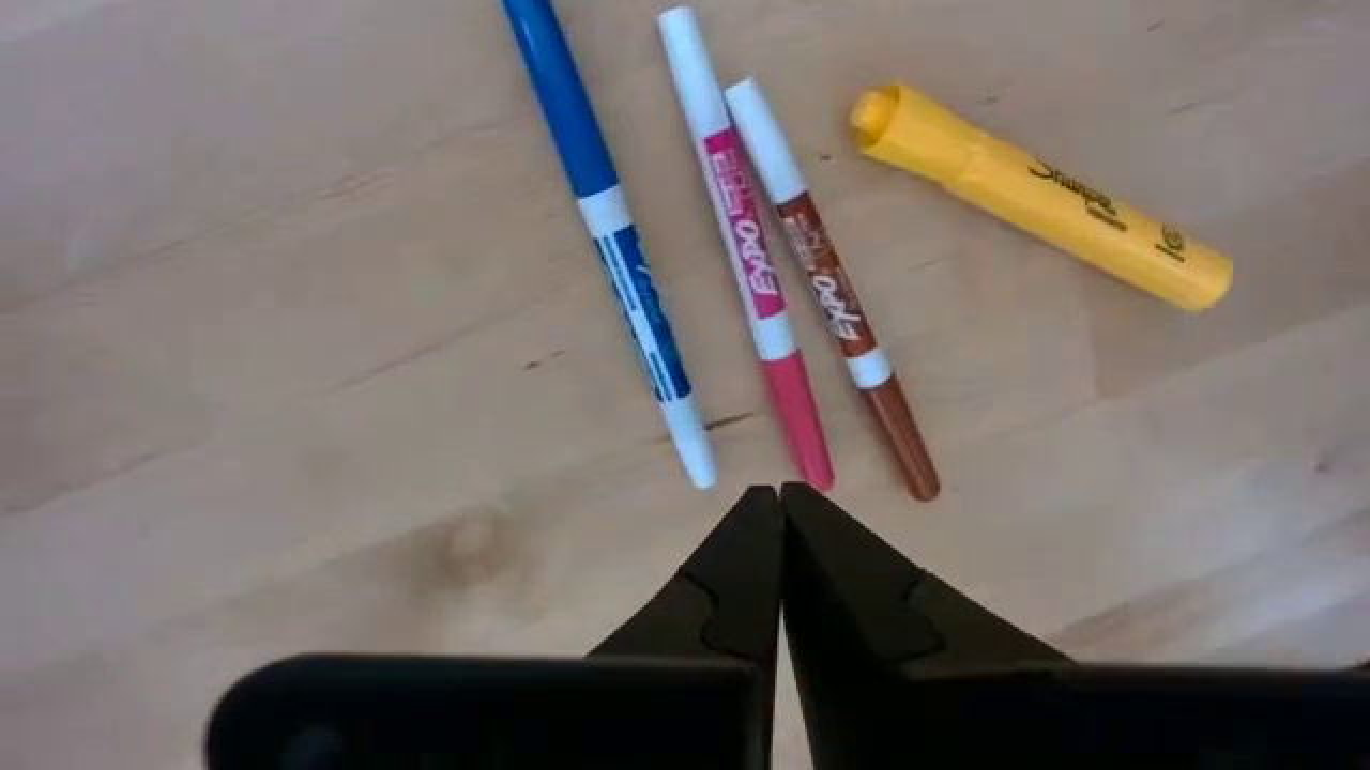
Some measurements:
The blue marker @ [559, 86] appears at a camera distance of 5.9 inches.
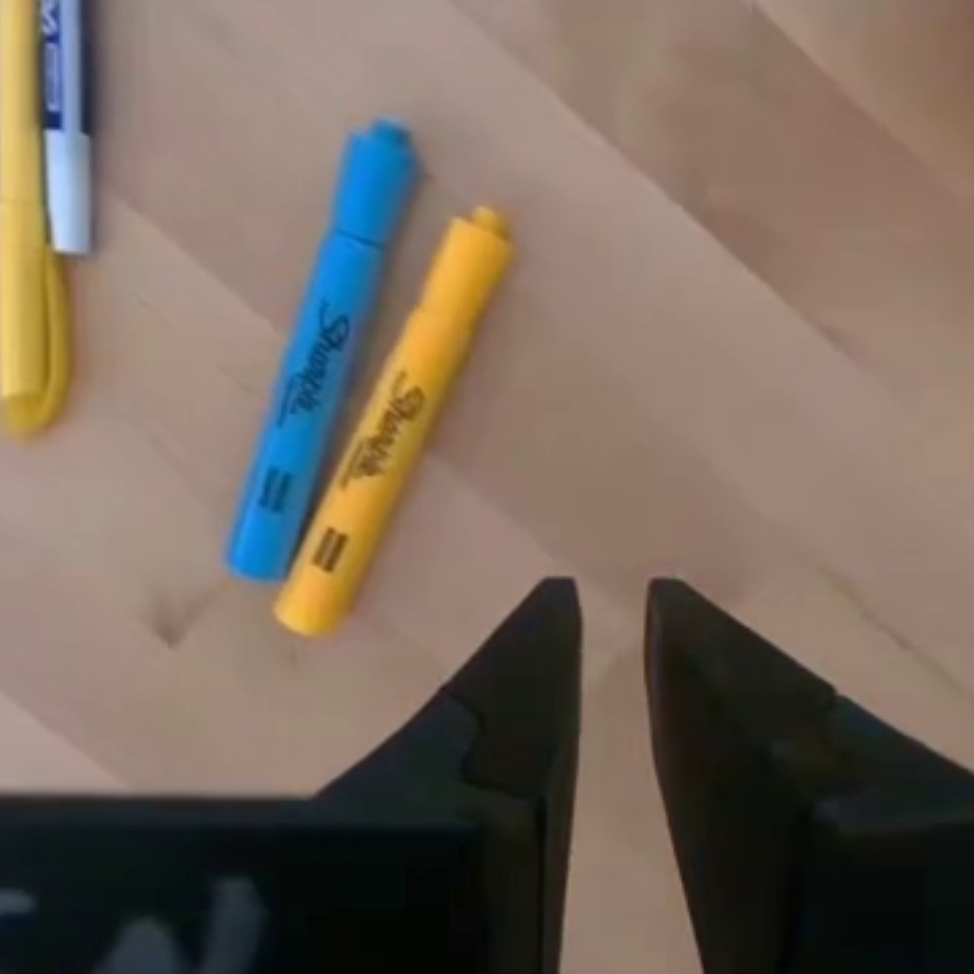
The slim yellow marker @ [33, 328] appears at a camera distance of 9.0 inches.
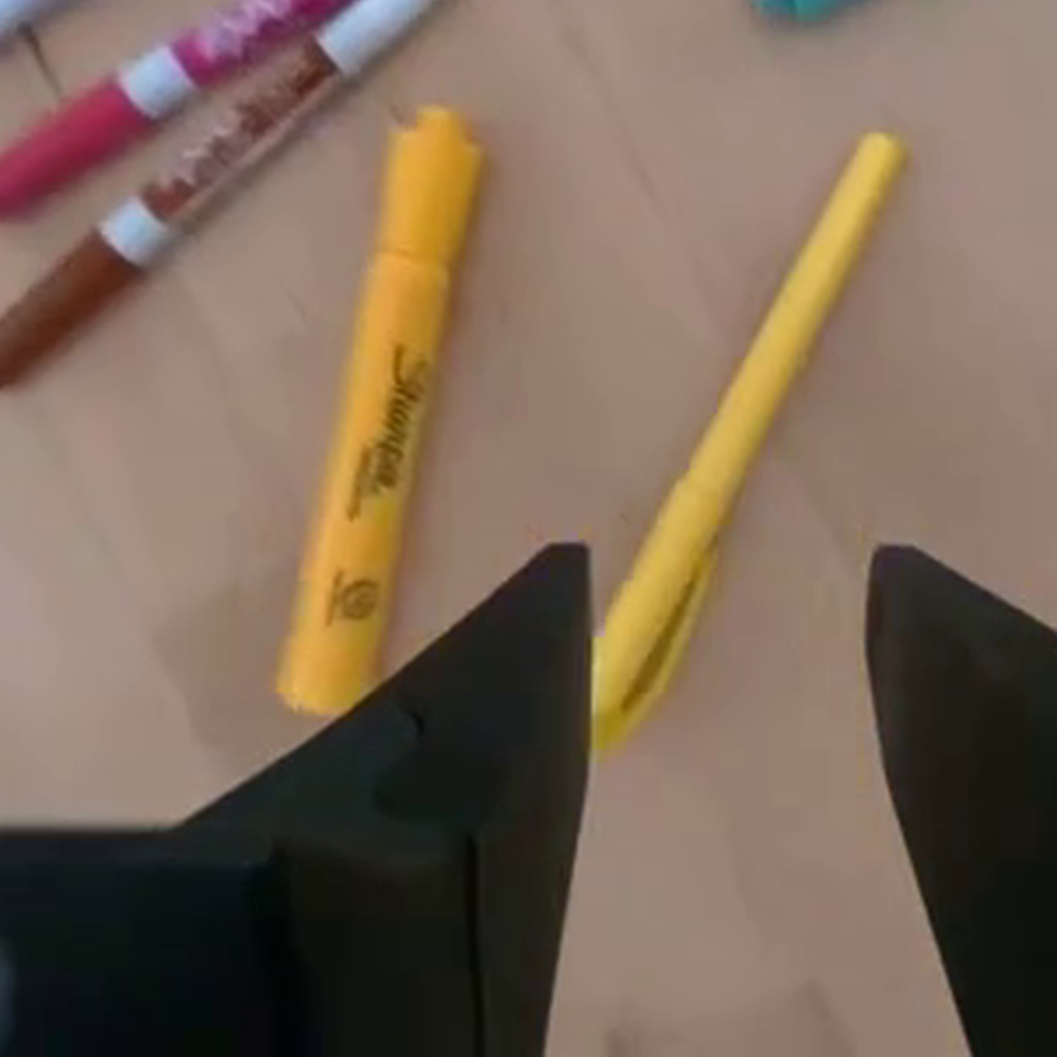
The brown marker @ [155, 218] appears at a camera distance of 9.0 inches.
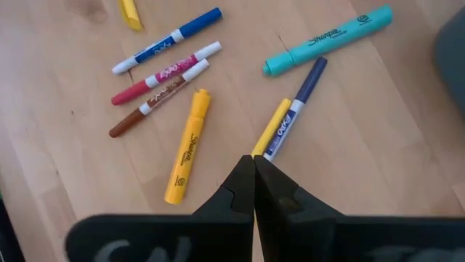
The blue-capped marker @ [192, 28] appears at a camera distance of 9.7 inches.
